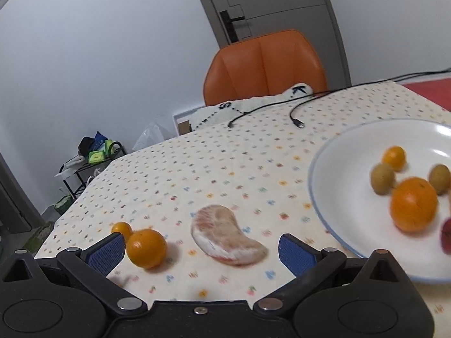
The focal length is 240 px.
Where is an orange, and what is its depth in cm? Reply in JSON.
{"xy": [146, 248], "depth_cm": 20.4}
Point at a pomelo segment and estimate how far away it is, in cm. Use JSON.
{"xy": [226, 238], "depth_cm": 19.6}
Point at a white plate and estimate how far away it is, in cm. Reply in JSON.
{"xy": [341, 164], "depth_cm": 20.3}
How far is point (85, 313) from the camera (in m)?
0.048
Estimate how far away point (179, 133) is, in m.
1.720
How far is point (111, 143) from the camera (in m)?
1.789
